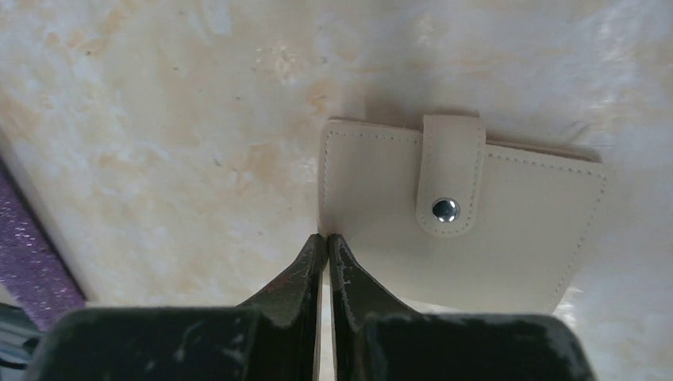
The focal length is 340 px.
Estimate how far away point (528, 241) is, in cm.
13.9
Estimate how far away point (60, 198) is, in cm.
25.4
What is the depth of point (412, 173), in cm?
14.2
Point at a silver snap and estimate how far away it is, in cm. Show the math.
Position in the image: (444, 206)
Edges: (432, 209), (459, 209)
Apparent size = 459 - 432 = 27 px
Real size: about 1.1 cm
Distance = focal length * real size / apparent size = 340 * 1.1 / 27 = 13.9 cm
